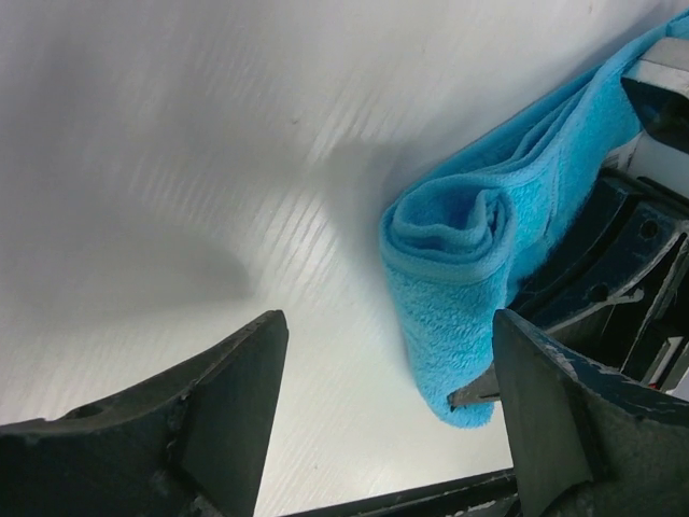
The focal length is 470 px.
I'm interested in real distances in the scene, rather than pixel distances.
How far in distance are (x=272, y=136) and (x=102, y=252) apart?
0.054m

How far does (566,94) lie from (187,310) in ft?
0.554

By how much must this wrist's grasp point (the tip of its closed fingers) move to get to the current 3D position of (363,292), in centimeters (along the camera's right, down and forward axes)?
(-0.6, -0.6, 3.7)

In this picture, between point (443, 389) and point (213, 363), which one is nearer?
point (213, 363)

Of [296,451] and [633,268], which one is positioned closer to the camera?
[633,268]

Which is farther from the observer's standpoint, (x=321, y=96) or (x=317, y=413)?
(x=317, y=413)

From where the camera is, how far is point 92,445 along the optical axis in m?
0.056

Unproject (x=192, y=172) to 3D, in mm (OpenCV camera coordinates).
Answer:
(-40, -23, 127)

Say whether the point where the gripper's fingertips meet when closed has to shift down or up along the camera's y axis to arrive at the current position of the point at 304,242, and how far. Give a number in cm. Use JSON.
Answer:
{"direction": "up", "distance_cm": 2.4}

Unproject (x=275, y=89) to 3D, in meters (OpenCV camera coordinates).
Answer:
(-0.018, -0.045, 0.127)

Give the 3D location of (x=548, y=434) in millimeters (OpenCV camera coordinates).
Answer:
(41, 36, 90)

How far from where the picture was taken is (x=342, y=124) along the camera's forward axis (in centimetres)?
14.2

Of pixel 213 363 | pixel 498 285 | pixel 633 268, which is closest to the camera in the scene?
pixel 213 363

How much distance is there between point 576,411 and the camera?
76 mm

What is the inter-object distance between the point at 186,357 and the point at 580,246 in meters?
0.171

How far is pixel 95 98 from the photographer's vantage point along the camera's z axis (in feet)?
0.355

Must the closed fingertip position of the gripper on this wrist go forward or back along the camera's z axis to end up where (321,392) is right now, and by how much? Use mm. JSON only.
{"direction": "forward", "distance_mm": 56}

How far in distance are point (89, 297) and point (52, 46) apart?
6.2cm

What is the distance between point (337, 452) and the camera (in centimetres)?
23.7

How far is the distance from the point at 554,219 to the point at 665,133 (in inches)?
2.29

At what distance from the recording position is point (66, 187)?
0.376ft

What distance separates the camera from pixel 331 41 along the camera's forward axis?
12.8 cm

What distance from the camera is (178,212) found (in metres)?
0.131

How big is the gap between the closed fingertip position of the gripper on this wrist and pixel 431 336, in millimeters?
32

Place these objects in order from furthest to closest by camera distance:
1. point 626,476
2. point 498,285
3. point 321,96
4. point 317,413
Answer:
point 317,413
point 498,285
point 321,96
point 626,476

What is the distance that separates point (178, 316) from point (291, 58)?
3.24 inches

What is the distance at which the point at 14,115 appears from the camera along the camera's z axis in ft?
0.338
